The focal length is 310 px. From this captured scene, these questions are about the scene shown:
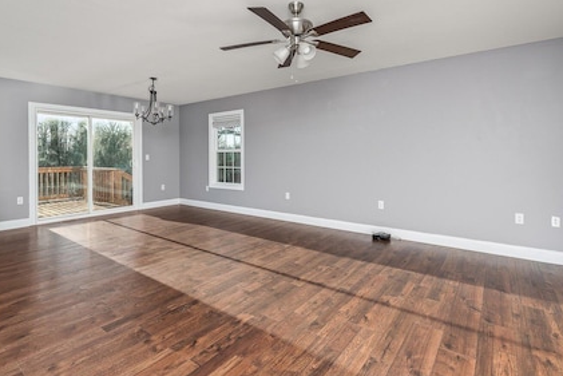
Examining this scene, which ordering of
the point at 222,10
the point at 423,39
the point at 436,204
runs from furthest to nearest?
1. the point at 436,204
2. the point at 423,39
3. the point at 222,10

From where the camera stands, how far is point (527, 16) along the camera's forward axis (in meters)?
2.64

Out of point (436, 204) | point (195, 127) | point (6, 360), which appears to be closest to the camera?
point (6, 360)

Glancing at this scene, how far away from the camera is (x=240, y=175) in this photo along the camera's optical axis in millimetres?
6430

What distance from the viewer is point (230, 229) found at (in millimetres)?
5125

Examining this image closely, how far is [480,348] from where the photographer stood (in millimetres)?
2041

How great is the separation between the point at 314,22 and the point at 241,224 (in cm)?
366

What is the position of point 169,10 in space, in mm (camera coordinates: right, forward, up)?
(-979, 2504, 1557)

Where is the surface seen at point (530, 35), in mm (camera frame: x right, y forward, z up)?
(2669, 3086, 1649)

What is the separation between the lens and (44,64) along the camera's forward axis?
160 inches

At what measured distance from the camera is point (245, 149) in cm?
619

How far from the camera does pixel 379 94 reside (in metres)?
4.43

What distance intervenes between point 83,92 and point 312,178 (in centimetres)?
463

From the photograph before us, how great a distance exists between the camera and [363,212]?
4804 mm

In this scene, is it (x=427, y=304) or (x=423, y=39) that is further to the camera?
(x=423, y=39)

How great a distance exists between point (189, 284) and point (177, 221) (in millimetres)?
2905

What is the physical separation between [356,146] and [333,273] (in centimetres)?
222

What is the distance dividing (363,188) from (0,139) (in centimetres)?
580

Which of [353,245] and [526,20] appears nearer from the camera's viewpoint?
[526,20]

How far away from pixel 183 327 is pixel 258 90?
4510 mm

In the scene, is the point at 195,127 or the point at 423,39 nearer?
the point at 423,39

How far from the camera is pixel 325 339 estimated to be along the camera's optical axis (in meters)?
2.15

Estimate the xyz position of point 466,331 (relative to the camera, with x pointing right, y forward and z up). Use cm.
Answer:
(126, 223, -95)
